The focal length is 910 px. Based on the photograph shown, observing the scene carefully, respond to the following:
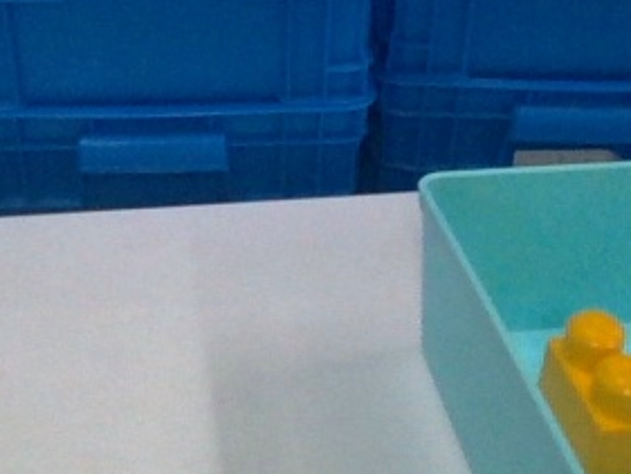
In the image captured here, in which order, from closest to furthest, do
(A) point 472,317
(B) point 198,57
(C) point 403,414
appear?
1. (A) point 472,317
2. (C) point 403,414
3. (B) point 198,57

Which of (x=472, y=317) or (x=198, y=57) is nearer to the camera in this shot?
(x=472, y=317)

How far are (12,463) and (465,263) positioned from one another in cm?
22.6

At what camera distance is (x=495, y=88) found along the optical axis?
677 mm

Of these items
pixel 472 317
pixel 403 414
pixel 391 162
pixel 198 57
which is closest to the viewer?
pixel 472 317

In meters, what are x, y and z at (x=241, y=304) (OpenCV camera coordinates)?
(-0.043, 0.039, 0.521)

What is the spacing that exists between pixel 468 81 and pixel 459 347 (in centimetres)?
31.9

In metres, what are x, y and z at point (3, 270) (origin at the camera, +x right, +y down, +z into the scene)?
(-0.188, 0.021, 0.542)

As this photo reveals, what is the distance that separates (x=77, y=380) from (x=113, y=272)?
9.3 centimetres

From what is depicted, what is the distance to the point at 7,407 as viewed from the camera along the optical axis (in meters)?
0.448

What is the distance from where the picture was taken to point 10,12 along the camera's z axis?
57.2 cm

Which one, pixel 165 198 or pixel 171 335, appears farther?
pixel 165 198

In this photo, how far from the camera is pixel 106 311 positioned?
0.514 m

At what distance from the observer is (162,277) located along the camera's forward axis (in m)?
0.540

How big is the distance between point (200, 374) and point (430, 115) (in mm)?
309

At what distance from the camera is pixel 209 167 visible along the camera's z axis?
0.632m

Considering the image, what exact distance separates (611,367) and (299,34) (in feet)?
1.044

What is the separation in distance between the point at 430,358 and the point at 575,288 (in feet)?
0.300

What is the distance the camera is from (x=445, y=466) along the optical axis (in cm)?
42.1

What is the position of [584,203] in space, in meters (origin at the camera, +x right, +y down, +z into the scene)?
(0.135, -0.017, 0.466)

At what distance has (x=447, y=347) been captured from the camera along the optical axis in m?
0.430

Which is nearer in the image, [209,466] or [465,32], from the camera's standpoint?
[209,466]

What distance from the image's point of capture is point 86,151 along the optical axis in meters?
0.616
